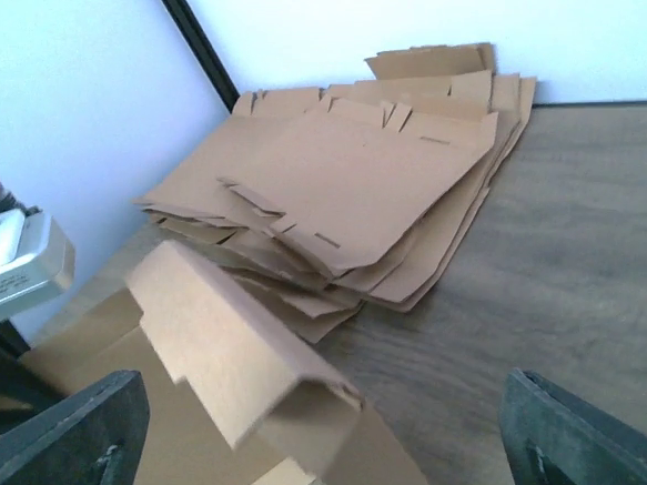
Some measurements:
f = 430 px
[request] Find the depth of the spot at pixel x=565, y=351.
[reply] About 0.338 m
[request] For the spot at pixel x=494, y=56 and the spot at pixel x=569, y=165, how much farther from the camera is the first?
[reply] About 0.100 m
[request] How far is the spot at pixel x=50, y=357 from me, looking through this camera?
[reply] About 0.226 m
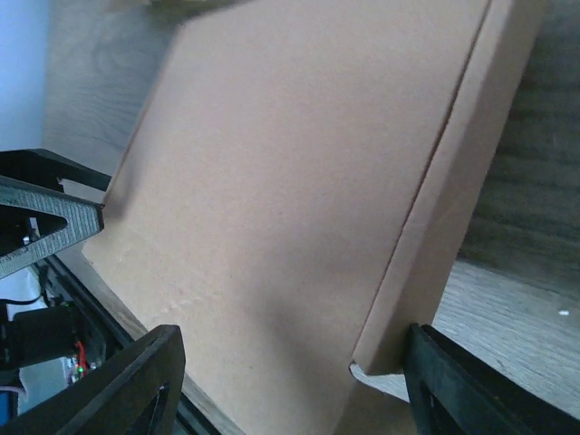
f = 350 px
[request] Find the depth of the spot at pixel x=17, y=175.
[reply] About 0.228 m
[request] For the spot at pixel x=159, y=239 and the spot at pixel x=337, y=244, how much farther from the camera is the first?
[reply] About 0.068 m
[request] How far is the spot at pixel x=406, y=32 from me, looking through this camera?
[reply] About 0.105 m
